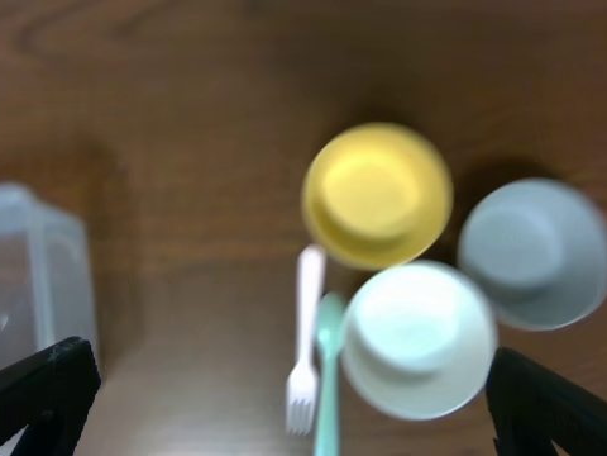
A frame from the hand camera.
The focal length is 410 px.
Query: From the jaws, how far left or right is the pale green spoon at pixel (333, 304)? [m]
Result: right: 0.041 meters
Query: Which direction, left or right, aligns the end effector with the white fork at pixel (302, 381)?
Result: right
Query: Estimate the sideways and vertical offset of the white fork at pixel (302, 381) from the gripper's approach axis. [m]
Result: right: 0.014 meters and down: 0.202 meters
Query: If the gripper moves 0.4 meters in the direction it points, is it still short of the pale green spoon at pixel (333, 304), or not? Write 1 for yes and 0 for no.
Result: 0
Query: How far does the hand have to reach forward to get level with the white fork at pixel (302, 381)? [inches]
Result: ~7.8 inches
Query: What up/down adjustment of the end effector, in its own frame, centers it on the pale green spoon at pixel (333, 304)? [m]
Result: down: 0.148 meters
